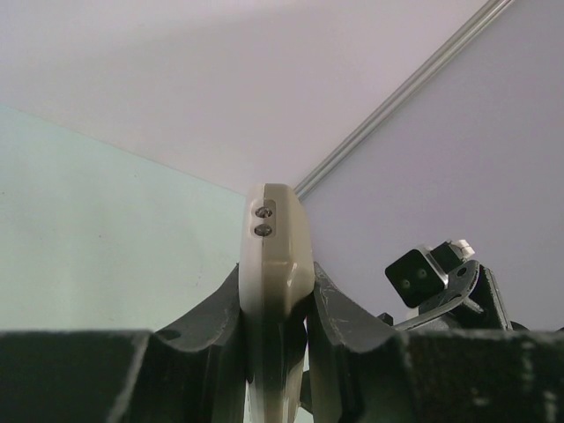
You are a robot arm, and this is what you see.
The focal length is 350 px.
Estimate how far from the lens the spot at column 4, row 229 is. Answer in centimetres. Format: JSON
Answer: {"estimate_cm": 38.2}
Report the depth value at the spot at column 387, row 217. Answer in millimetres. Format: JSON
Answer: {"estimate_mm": 844}
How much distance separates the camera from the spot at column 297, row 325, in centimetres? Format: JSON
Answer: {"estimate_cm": 7.8}
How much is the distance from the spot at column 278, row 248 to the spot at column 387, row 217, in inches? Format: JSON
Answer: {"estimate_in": 31.2}
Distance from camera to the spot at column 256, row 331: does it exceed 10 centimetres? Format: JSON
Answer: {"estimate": false}
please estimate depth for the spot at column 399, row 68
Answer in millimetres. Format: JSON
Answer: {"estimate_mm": 837}
